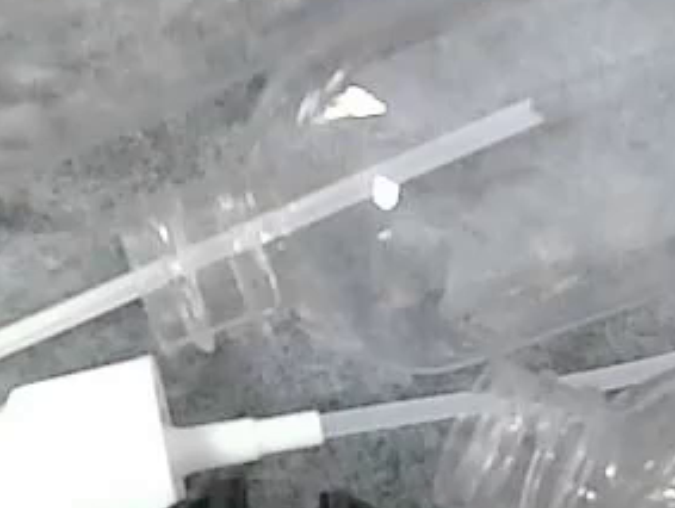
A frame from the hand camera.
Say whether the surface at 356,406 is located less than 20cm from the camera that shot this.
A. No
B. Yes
B

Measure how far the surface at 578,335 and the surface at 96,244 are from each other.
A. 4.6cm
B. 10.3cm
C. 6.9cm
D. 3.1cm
C

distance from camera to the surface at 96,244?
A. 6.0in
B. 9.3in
A

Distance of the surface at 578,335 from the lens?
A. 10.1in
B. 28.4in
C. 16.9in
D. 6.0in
D

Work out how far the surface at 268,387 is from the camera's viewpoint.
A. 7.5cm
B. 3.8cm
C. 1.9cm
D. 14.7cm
D

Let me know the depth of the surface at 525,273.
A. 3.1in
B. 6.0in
B

